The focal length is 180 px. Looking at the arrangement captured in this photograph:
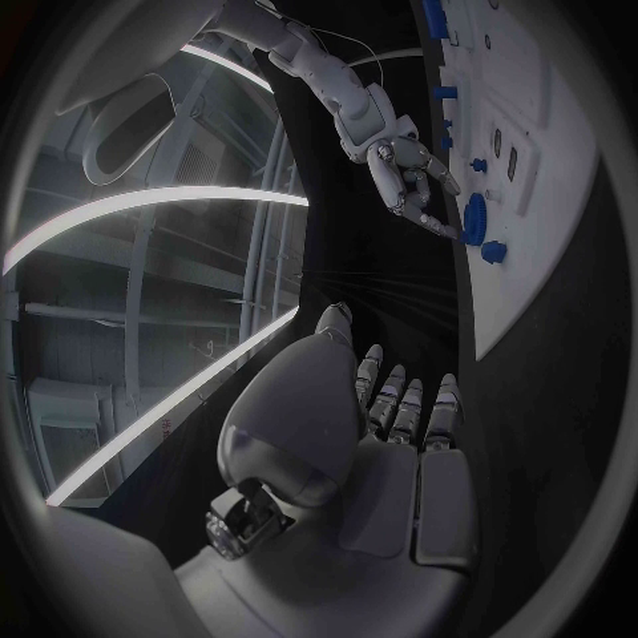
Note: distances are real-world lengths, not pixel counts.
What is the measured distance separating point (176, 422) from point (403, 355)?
7.780 feet

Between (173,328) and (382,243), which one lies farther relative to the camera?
(173,328)

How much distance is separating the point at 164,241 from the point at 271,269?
1.463 m

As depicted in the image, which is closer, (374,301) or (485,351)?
(485,351)

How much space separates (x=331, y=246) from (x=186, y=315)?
1.746 meters

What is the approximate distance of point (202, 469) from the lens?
0.552m

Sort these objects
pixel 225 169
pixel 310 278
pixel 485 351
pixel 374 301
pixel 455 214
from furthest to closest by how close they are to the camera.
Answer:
pixel 225 169 > pixel 310 278 > pixel 374 301 > pixel 455 214 > pixel 485 351

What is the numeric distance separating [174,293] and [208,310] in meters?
0.465

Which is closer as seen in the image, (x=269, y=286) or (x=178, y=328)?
(x=178, y=328)

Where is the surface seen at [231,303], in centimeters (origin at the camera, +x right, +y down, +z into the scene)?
(-123.2, -17.7, 231.9)

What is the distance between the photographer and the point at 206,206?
6.018ft

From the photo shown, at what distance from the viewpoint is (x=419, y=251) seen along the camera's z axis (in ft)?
3.401

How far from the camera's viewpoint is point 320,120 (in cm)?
97.8

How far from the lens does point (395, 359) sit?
793 mm

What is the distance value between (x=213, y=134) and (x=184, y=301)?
1824 millimetres

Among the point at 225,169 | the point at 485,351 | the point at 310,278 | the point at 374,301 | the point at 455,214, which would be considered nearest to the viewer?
the point at 485,351

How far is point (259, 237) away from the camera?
2.328 metres

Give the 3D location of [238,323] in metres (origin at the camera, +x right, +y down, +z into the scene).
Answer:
(-1.182, 0.043, 2.432)

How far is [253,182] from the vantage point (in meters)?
2.463

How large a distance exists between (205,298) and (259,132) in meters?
2.362

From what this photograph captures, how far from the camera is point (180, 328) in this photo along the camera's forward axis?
180.0cm

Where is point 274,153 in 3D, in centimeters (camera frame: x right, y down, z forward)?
(-73.4, -205.9, 232.0)

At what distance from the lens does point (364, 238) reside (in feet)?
4.194
